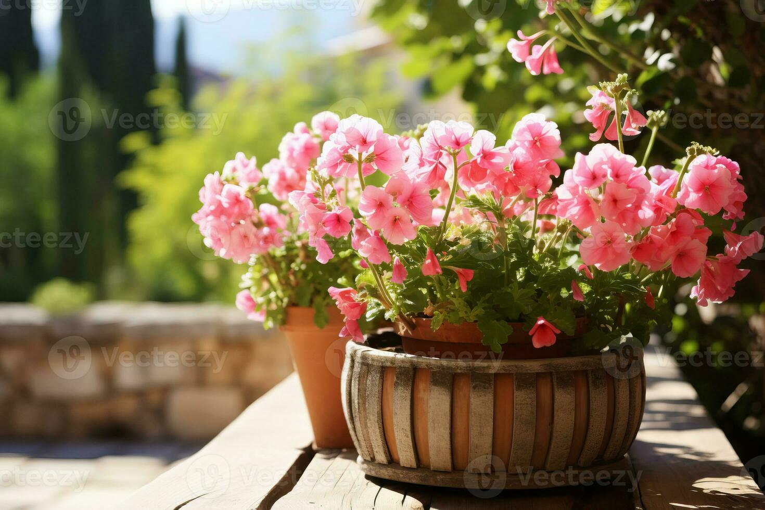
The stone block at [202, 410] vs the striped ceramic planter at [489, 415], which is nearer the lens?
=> the striped ceramic planter
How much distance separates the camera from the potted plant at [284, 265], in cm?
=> 119.1 centimetres
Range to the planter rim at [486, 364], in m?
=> 0.965 metres
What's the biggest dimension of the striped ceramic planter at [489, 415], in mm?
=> 280 millimetres
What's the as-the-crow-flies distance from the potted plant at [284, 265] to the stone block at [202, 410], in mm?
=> 2403 millimetres
